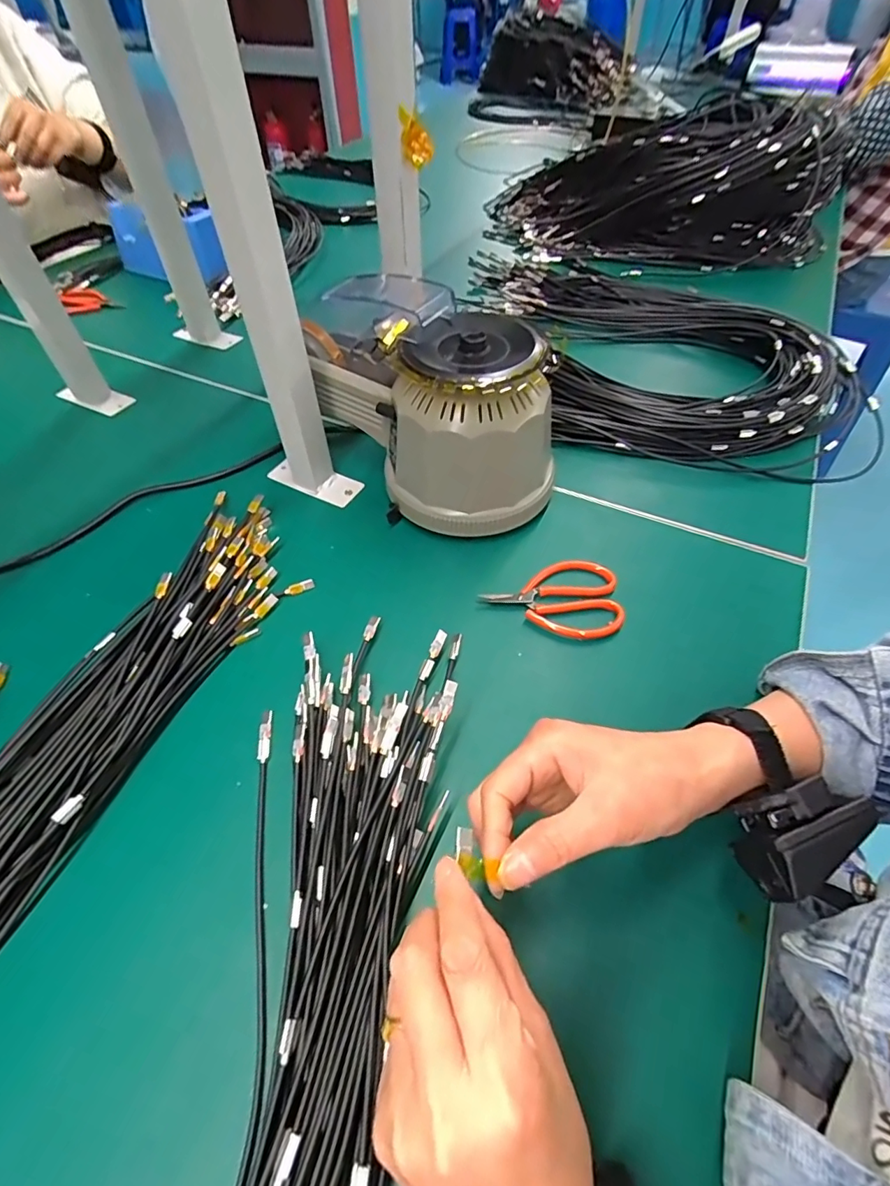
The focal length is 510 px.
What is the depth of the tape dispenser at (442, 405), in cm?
47.2
